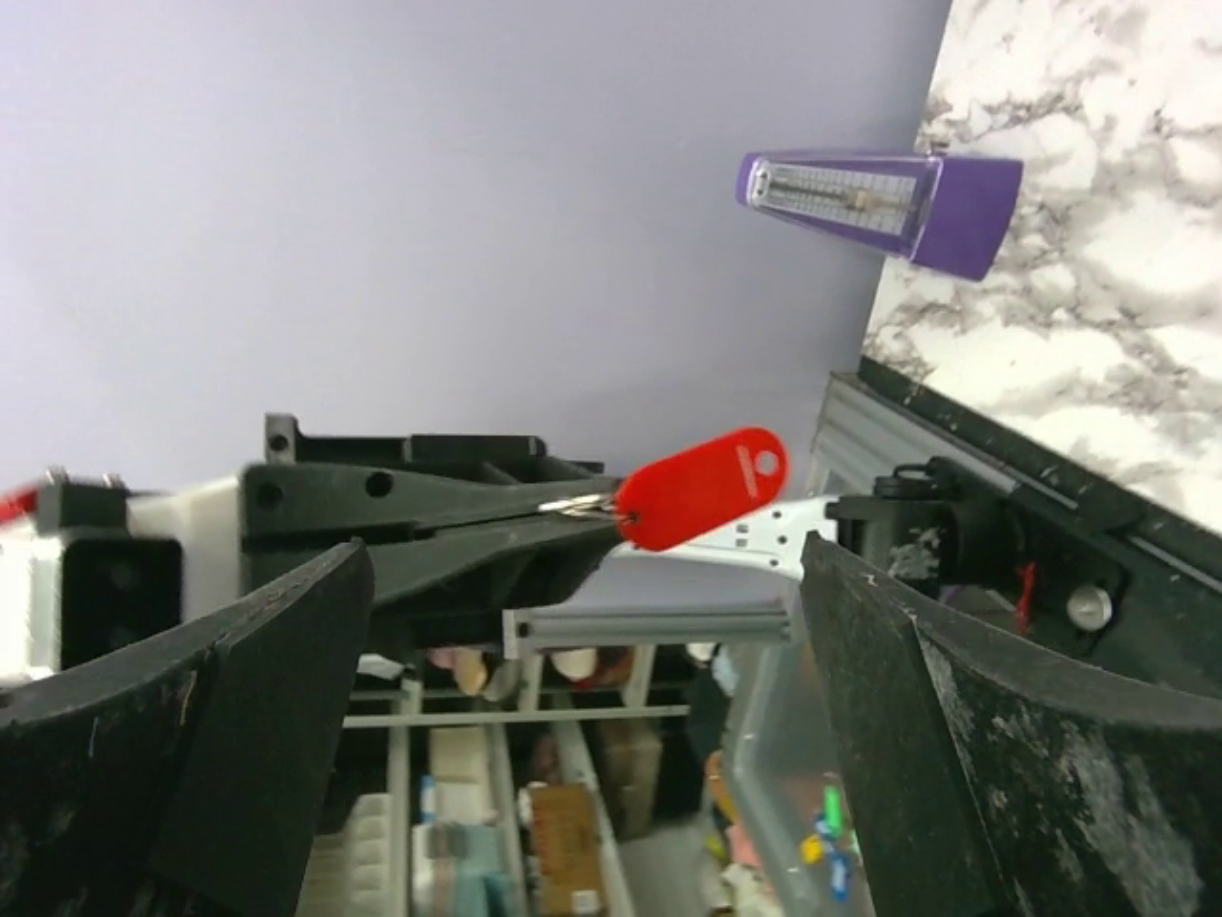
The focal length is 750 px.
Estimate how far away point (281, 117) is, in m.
0.594
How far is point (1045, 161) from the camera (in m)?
0.540
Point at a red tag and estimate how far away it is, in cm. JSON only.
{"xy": [715, 482], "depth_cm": 18.5}
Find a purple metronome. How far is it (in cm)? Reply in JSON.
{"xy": [936, 211], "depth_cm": 56.5}
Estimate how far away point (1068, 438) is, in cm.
51.4
